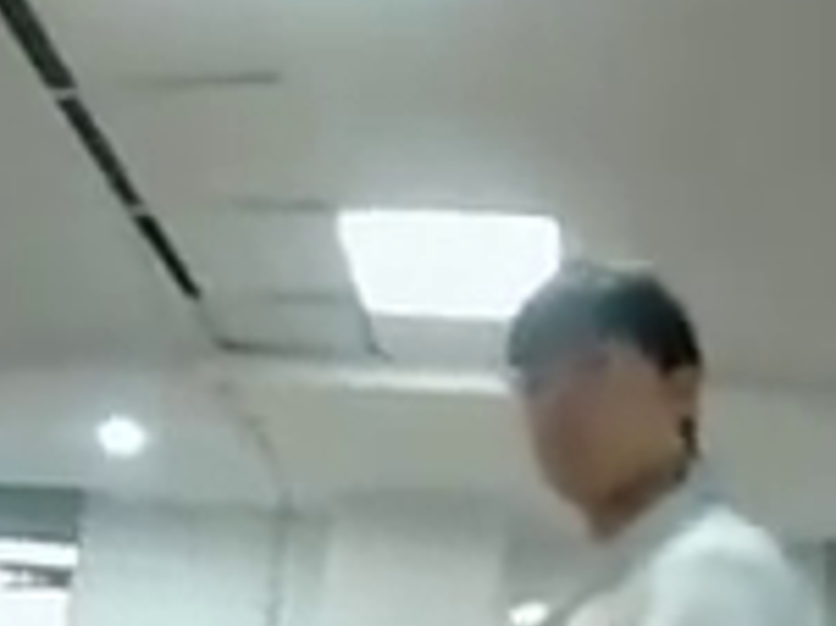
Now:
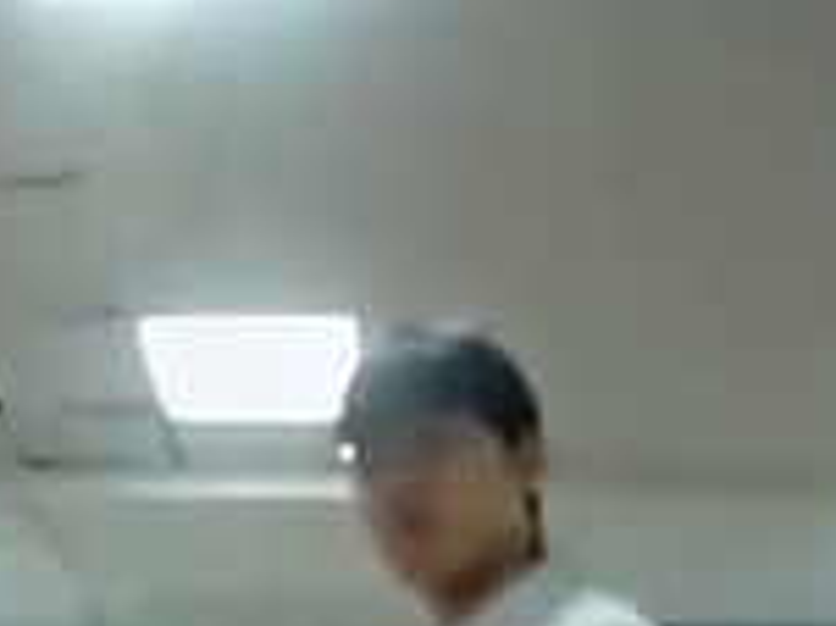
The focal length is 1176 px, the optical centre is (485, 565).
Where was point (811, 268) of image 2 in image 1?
out of view
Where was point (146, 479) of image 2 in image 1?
[342, 368]
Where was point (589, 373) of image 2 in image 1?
[783, 287]
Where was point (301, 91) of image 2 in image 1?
[502, 0]
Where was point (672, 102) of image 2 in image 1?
out of view
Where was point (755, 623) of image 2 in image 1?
out of view
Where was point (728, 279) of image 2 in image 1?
out of view
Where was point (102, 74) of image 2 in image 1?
out of view
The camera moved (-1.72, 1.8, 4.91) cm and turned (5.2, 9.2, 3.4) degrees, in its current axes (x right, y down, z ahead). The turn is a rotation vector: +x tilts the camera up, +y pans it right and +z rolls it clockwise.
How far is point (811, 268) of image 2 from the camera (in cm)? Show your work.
Match in image 1: out of view, so can't triangulate
Depth: about 279.9 cm
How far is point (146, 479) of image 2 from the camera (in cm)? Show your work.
Match in image 1: (342, 368)
Lens distortion: too large to triangulate
Depth: about 380.3 cm
